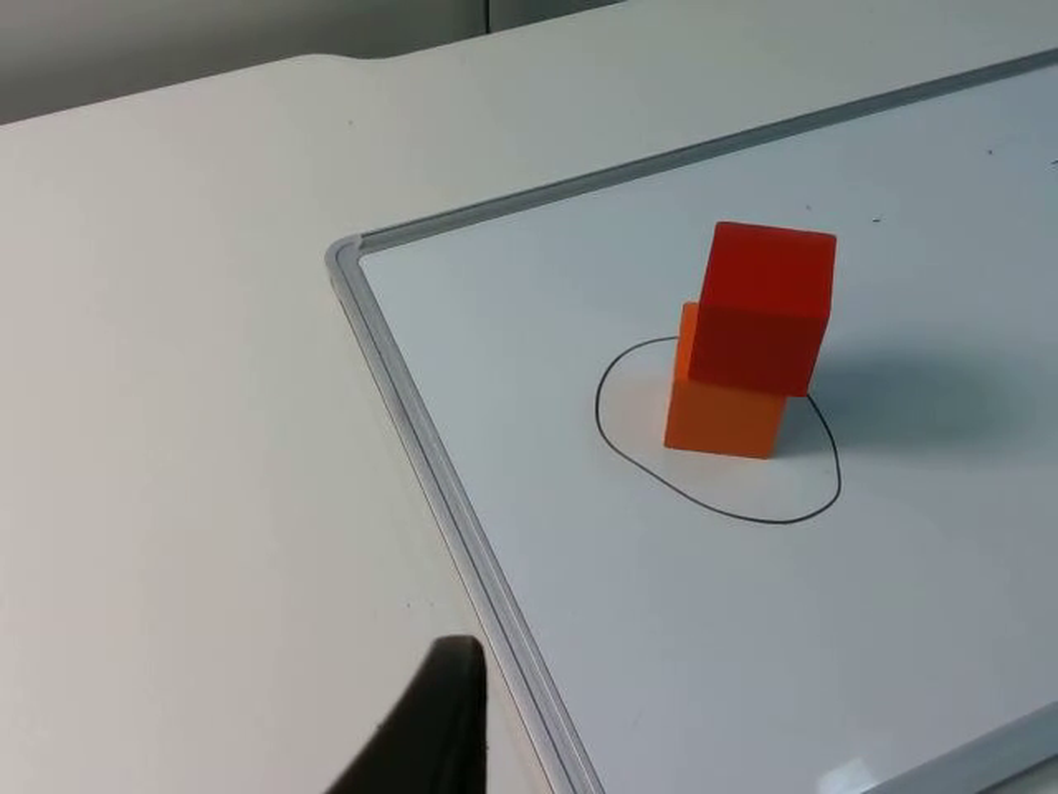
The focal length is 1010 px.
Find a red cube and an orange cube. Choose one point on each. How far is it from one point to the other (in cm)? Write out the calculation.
Red cube: at (769, 277), depth ≈ 40.7 cm
Orange cube: at (721, 420), depth ≈ 45.6 cm
Difference across the image ≈ 5.9 cm
Depth difference = 45.6 − 40.7 = 4.9 cm
Total distance = √(difference across the image² + depth difference²) = √(5.9² + 4.9²) = 7.7 cm
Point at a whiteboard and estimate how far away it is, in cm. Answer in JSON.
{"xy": [865, 645], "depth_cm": 41.3}
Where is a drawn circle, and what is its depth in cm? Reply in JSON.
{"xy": [612, 368], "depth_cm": 51.5}
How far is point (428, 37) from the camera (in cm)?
80.7
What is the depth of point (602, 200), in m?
0.607
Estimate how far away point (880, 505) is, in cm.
45.7
